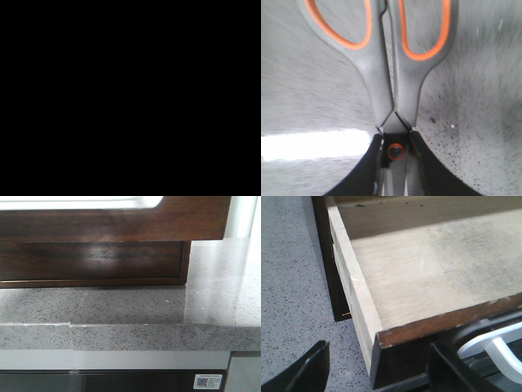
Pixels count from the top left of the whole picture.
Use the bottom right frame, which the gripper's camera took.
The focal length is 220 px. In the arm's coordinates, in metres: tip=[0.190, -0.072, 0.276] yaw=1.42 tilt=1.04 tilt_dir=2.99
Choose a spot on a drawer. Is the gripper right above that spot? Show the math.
Drawer: pixel (424, 281)
Where the gripper would land: (378, 356)
Gap right in the picture ~ 0.049 m
Gap up in the picture ~ 0.111 m
Picture right, in the arm's axes = (cos(yaw), sin(yaw)) = (cos(1.42), sin(1.42)) = (0.150, 0.989)
Picture up, in the arm's axes = (-sin(yaw), cos(yaw)) = (-0.989, 0.150)
Move = gap right * picture right + gap up * picture up = 0.049 * (0.150, 0.989) + 0.111 * (-0.989, 0.150) = (-0.102, 0.065) m
Target = tip + move = (0.190, -0.072) + (-0.102, 0.065) = (0.088, -0.007) m
Distance to move = sqrt((-0.102)**2 + 0.065**2) = 0.121 m
Lined up (within 0.02 m)? 0.121 >= 0.02, so no
